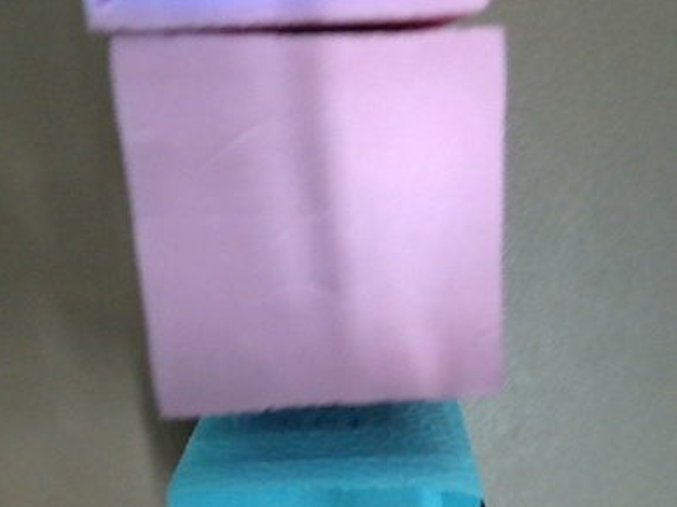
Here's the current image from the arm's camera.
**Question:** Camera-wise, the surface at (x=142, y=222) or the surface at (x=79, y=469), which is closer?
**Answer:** The surface at (x=142, y=222)

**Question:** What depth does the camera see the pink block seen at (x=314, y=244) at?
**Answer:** 10.8 cm

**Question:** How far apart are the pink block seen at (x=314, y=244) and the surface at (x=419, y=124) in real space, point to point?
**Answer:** 2.5 cm

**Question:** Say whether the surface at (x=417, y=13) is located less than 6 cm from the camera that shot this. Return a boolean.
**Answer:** False

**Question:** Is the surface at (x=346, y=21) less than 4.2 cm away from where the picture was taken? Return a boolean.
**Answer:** False

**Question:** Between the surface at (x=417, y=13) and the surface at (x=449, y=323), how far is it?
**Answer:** 5.0 cm

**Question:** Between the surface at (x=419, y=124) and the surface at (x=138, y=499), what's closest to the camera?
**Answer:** The surface at (x=419, y=124)

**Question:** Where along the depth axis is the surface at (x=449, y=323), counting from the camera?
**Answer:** 11.2 cm

